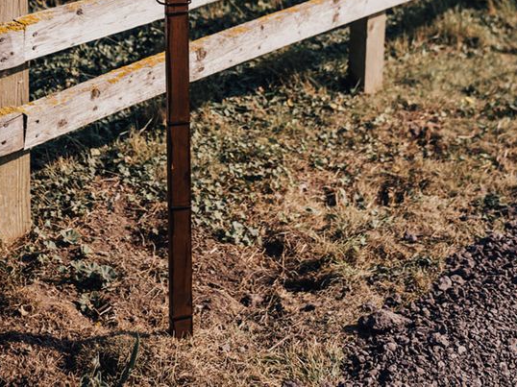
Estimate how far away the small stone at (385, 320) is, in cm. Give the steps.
Opposite edges: (359, 329), (404, 316)
Actual size ≈ 17.3 cm
Size in pixels = √((404 - 359)² + (329 - 316)²) = 47 px
Focal length ≈ 1040 px
Depth = focal length × actual size / size in pixels = 1040 × 17.3 / 47 = 382.8 cm
